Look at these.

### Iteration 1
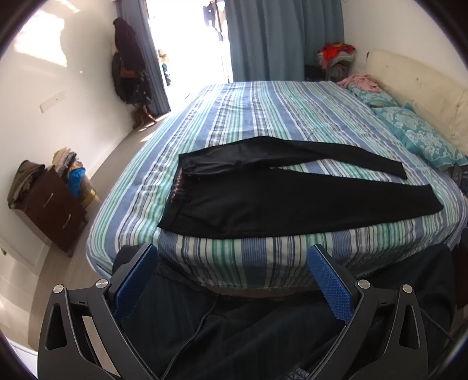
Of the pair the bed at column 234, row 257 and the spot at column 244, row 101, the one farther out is the spot at column 244, row 101.

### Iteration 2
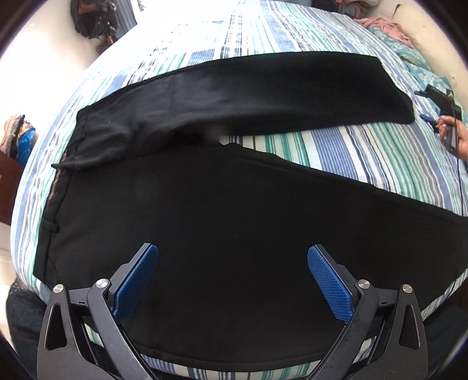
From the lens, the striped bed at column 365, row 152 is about 0.21 metres away.

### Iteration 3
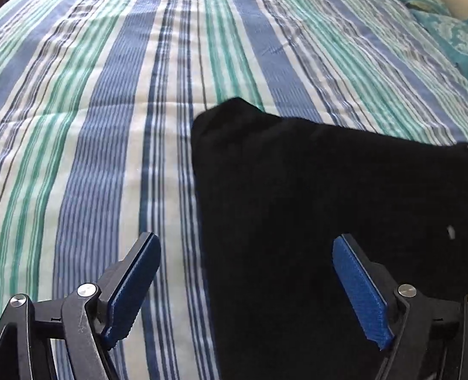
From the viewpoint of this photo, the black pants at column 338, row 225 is 0.19 metres away.
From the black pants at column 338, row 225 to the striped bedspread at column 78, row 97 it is 0.30 metres.
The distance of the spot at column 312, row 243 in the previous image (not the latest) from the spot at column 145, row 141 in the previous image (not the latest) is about 0.21 metres.
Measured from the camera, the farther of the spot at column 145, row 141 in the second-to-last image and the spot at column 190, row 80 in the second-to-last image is the spot at column 190, row 80 in the second-to-last image.
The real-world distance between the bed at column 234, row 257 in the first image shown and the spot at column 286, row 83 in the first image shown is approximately 1.75 metres.
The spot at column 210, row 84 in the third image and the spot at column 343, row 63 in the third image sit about 0.24 metres from each other.
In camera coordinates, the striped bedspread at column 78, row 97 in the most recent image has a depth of 0.25 metres.
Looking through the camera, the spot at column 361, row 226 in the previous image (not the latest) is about 0.15 metres away.
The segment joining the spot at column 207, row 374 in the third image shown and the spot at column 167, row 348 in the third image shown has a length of 0.03 metres.
